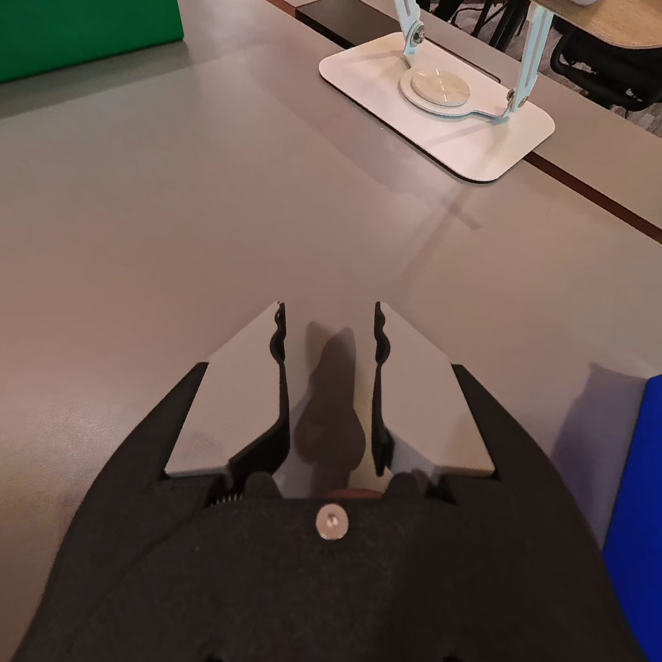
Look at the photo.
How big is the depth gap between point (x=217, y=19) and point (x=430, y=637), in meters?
0.278 metres.
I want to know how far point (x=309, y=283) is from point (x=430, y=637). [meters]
0.172 metres.
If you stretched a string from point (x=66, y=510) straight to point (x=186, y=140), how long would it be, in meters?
0.264 metres.
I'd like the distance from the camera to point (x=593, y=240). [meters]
0.238 metres.
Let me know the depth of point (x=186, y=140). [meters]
0.233 metres.
